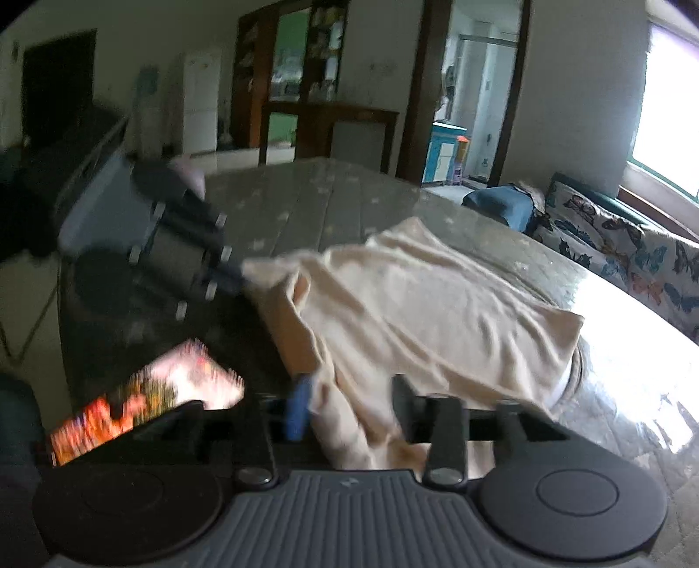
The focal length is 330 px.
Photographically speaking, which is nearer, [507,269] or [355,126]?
[507,269]

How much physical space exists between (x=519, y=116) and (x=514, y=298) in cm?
201.8

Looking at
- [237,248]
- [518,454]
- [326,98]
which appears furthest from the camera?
[326,98]

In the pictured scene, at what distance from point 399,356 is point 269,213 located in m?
0.340

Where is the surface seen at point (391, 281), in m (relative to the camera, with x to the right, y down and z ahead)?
(0.047, -0.024, 0.351)

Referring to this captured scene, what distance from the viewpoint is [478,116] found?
3.607 meters

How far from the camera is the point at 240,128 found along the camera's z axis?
3.818 metres

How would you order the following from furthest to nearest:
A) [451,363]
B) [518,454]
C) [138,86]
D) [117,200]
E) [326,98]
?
[138,86], [326,98], [451,363], [117,200], [518,454]

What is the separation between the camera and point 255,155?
3620 mm

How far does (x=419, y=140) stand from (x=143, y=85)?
3.640 meters

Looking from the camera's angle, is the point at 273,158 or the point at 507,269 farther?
the point at 273,158

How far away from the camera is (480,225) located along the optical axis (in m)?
0.579

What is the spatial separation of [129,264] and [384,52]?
288.3 centimetres

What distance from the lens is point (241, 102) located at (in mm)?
3668

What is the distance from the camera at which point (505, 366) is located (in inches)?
10.41

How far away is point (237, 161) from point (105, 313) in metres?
3.782

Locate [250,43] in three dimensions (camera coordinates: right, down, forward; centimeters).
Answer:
(-131.8, -353.7, 322.2)

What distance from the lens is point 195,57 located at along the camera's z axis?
9.426 ft

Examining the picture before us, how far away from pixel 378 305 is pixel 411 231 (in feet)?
0.669

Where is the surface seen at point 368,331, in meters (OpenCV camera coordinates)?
(0.017, 0.024, 0.273)

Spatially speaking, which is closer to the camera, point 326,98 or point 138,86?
point 326,98

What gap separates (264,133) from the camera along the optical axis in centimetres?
242.8

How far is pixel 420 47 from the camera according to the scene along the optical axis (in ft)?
6.250
